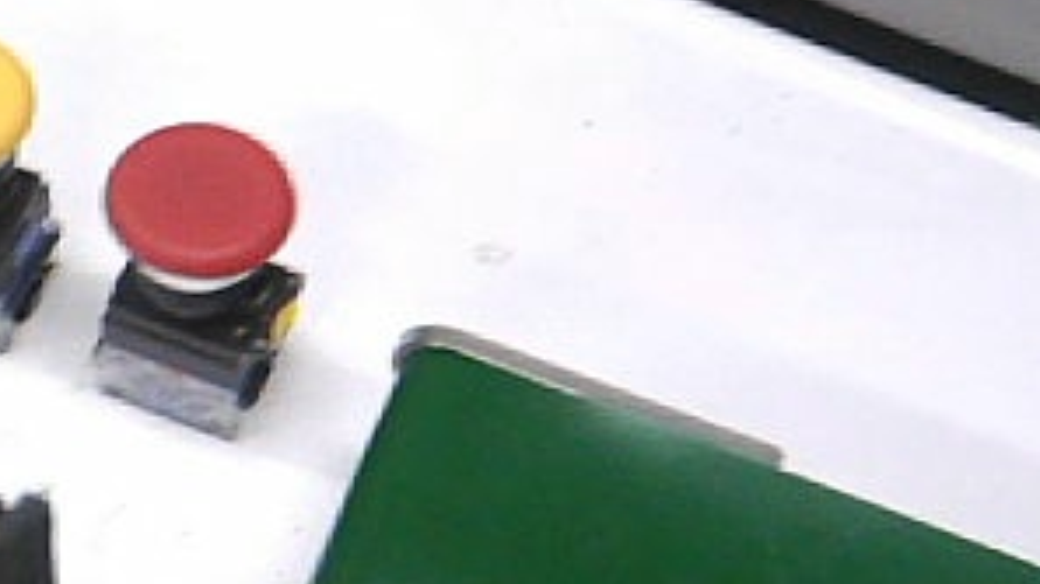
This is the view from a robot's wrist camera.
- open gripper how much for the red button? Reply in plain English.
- roughly 0.036m
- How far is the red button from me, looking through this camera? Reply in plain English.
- 0.347m from the camera.
